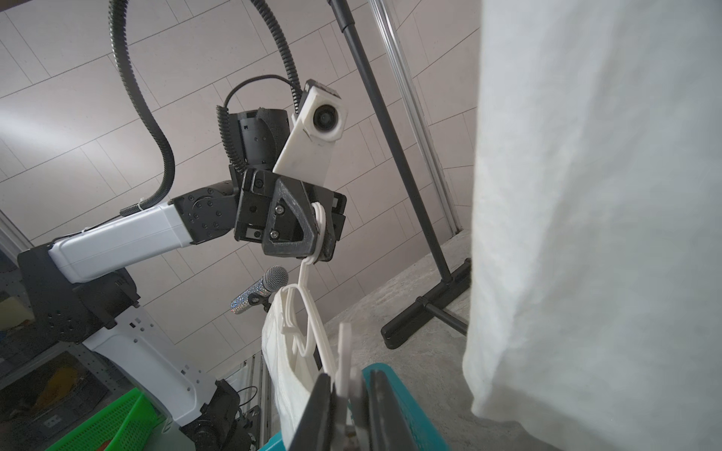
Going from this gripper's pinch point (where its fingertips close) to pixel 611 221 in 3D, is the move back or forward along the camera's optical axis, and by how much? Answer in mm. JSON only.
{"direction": "back", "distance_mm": 33}

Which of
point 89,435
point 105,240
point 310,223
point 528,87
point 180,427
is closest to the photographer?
point 528,87

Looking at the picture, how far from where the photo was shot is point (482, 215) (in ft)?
0.298

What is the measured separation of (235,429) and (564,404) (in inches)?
21.63

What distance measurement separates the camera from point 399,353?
1.737 feet

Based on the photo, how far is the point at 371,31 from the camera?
717mm

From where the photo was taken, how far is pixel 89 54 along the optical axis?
0.583 m

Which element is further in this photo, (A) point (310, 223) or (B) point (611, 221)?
(A) point (310, 223)

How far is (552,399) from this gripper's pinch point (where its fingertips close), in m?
0.080

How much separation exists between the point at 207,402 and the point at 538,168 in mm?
542

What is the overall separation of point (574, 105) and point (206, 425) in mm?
568

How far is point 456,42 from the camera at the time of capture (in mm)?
559

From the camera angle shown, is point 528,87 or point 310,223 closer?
point 528,87

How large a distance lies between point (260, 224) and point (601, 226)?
9.40 inches

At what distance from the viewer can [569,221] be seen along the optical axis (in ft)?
0.222

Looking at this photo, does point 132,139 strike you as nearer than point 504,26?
No

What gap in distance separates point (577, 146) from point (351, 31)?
486 millimetres

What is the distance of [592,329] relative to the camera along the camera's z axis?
7.8 centimetres

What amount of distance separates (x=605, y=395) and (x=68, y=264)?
50.4cm

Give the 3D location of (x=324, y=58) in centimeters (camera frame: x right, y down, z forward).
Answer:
(-7.1, -47.0, 70.7)

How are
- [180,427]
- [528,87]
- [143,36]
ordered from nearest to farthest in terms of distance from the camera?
[528,87] < [180,427] < [143,36]

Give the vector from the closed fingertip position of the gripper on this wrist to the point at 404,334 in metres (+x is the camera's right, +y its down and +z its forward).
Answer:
(0.119, 0.144, 0.454)

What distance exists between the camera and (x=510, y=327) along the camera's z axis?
0.092m

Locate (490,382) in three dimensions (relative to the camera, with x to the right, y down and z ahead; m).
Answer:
(0.063, 0.060, 0.112)

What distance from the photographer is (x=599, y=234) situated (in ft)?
0.214

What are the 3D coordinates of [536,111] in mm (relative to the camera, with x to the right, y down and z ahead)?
(46, -29, 62)

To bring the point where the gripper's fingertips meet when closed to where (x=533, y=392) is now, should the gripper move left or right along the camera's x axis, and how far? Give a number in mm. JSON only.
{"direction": "right", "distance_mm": 75}
